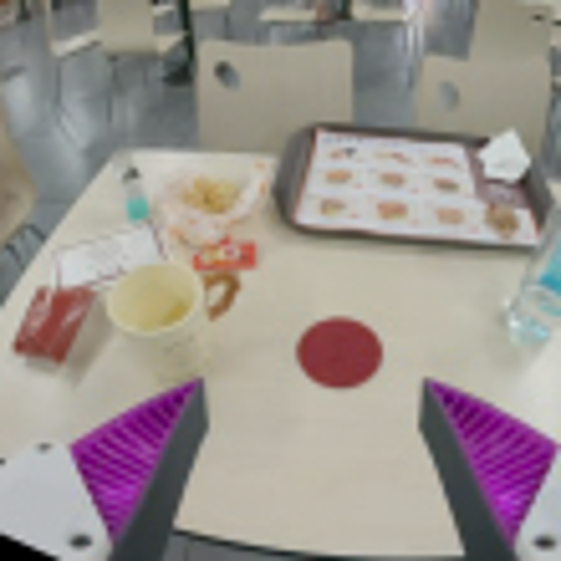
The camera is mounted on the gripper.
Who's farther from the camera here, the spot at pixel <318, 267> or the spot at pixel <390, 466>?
The spot at pixel <318, 267>.
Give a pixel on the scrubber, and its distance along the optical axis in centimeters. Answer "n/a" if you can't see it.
n/a
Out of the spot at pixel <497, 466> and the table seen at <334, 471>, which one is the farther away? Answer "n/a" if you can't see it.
The table seen at <334, 471>.
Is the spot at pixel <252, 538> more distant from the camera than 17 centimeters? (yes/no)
Yes.
